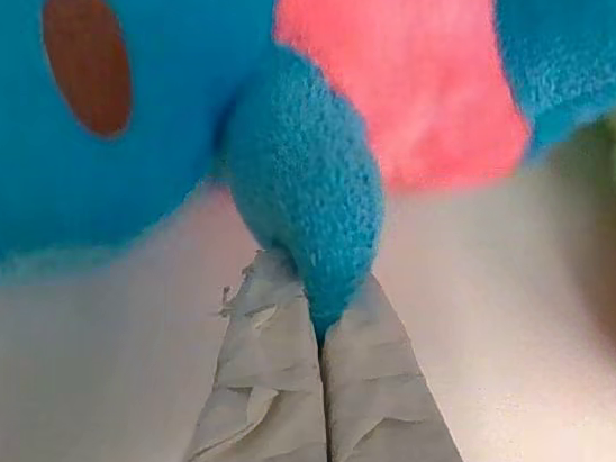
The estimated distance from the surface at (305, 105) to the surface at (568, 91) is 5.4 centimeters.
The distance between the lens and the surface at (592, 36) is 14.4 centimeters.
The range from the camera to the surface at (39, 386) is 16.6 centimeters.
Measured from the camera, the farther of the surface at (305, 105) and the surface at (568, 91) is the surface at (568, 91).
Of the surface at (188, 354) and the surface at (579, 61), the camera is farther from the surface at (188, 354).
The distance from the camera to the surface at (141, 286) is 18.3 centimeters.
